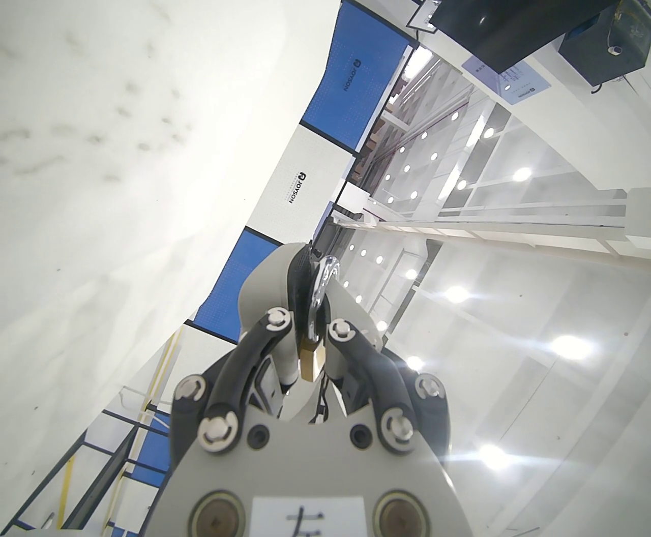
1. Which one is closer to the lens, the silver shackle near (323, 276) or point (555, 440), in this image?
The silver shackle near (323, 276)
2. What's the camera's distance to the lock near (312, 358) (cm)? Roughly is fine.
12 cm
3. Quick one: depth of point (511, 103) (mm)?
2807 mm
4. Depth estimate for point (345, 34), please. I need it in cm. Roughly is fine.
265 cm
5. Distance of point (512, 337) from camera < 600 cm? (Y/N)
Y
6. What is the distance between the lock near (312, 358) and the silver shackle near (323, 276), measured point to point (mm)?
41 mm
